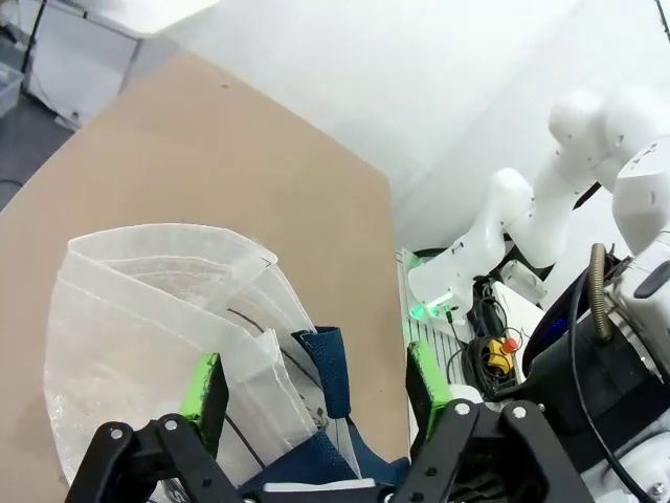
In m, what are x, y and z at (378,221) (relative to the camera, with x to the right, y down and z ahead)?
(0.088, -0.070, 0.765)

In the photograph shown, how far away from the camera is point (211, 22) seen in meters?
1.115

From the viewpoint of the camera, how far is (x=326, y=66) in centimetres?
134.5

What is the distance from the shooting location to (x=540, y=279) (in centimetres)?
243.3

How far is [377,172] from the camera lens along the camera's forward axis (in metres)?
0.902

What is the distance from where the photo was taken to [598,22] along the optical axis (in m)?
1.042

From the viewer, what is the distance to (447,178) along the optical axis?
1.709 metres

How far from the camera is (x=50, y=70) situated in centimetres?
116.5

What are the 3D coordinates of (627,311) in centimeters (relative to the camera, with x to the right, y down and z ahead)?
(13.2, 2.5, 13.4)

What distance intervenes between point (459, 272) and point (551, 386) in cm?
78.2

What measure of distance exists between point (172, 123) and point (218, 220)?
204 millimetres

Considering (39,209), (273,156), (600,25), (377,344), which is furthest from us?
(600,25)

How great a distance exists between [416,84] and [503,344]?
1005 millimetres

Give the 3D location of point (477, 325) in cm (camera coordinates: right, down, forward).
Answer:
(43.9, 21.2, 109.9)

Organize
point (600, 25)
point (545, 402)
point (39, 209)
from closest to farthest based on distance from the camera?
point (545, 402) → point (39, 209) → point (600, 25)

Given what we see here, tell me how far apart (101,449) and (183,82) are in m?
0.719

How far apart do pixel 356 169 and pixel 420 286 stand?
357mm

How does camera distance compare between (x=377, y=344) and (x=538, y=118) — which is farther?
(x=538, y=118)

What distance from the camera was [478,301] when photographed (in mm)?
1164

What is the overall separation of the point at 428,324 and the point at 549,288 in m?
1.934

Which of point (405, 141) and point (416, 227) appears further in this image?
point (416, 227)

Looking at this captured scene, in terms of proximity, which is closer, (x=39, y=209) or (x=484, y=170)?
(x=39, y=209)

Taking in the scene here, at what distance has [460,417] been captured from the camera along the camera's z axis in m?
0.096
